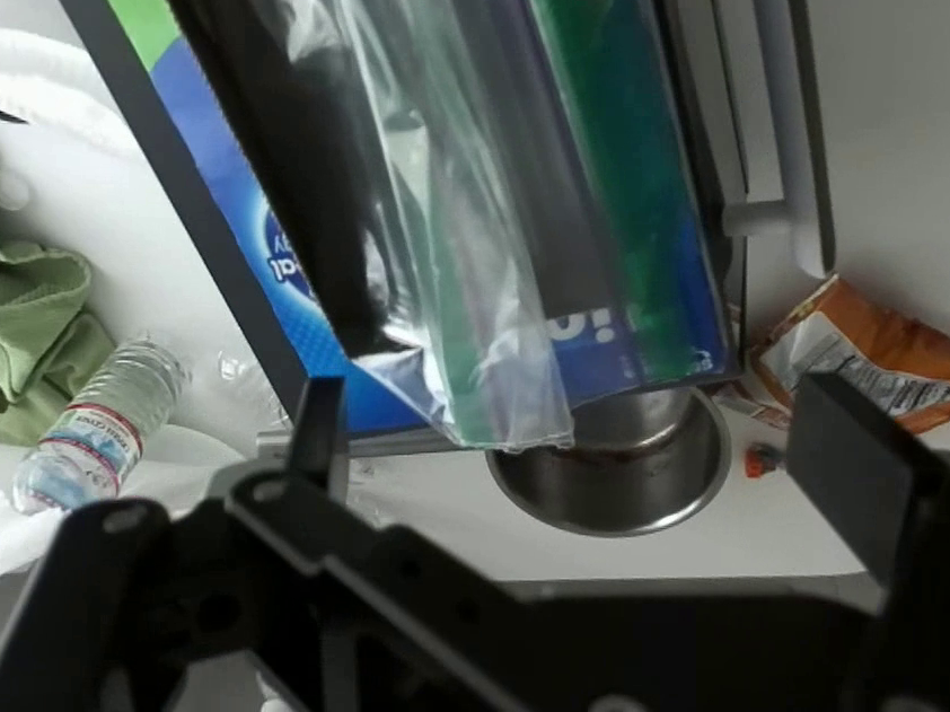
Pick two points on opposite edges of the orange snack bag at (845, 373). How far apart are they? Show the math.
Actual span ≈ 11.7 cm
Edges: (770, 333), (944, 427)
Span in the image = √((944 − 770)² + (427 − 333)²) = 198 px
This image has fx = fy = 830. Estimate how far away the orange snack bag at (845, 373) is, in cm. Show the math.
Distance = focal length × actual span ÷ span in the image = 830 × 11.7 ÷ 198 = 49.0 cm
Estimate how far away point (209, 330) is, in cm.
60.8
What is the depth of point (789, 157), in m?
0.275
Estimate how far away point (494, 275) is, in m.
0.214
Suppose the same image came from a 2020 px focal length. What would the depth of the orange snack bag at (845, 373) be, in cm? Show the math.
Distance = focal length × actual span ÷ span in the image = 2020 × 11.7 ÷ 198 = 119.4 cm
